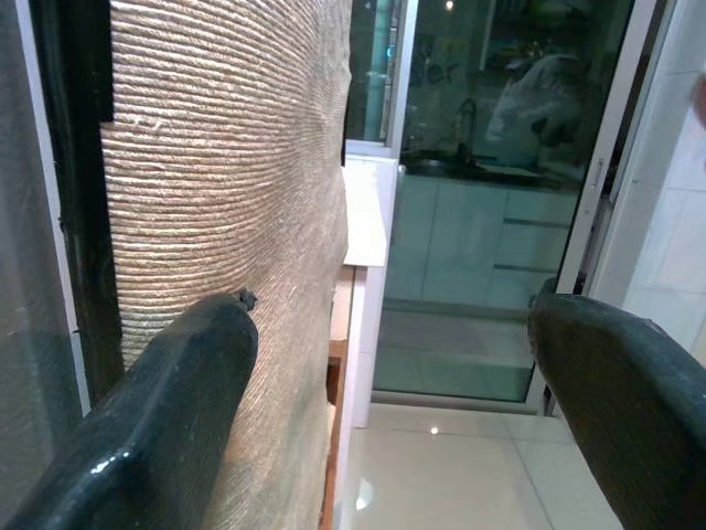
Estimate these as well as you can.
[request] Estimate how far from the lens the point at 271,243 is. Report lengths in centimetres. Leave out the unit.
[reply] 12.2
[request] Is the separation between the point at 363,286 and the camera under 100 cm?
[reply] Yes
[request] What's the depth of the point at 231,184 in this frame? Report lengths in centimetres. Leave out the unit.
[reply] 9.4
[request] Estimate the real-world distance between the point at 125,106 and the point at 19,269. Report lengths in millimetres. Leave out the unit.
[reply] 51
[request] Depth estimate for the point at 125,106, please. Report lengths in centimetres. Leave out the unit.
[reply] 8.0
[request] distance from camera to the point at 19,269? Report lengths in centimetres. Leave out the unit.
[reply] 10.2
